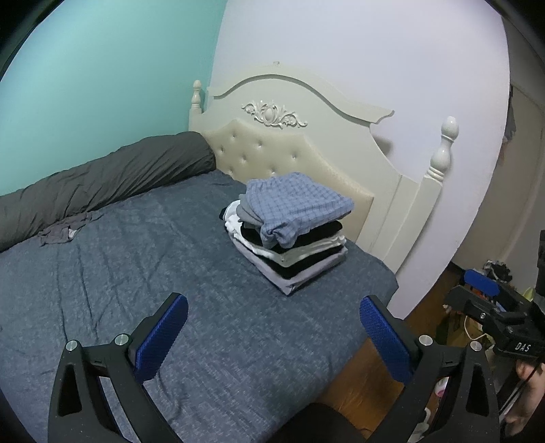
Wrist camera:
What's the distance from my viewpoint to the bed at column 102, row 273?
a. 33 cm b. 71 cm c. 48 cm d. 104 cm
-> c
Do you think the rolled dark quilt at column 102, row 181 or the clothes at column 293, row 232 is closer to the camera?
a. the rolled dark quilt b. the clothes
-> b
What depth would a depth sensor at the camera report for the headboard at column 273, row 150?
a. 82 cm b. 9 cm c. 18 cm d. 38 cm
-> a
